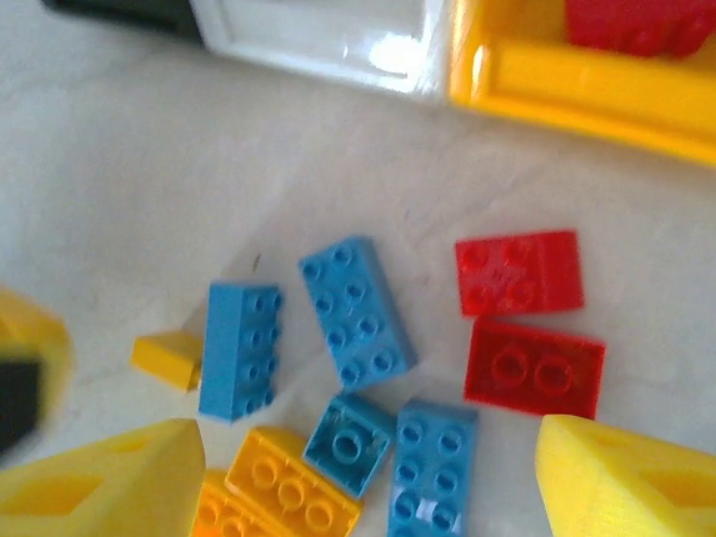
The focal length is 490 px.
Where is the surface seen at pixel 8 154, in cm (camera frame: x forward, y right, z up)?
(33.1, -23.9, 7.8)

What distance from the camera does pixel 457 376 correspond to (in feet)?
0.72

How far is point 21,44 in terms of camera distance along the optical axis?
0.33 m

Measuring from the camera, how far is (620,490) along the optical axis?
0.07 m

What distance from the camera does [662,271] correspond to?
188mm

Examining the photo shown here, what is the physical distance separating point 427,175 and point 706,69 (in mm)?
112

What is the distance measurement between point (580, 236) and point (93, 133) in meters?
0.28

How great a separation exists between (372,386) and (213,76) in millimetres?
186

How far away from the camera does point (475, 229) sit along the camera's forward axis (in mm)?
215

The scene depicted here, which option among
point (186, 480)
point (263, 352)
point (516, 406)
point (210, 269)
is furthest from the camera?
point (210, 269)

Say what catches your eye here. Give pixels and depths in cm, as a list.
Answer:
- yellow bin [591,94]: 16.1 cm

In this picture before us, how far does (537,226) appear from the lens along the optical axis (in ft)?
0.67

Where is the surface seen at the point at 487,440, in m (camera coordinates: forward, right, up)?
(0.213, 0.056, -0.074)

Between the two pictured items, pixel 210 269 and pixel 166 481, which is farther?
pixel 210 269

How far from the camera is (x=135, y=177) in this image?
288 millimetres

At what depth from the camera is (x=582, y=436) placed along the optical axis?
79 mm

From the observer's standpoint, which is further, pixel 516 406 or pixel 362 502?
pixel 362 502

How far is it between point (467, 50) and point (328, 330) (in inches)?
4.99
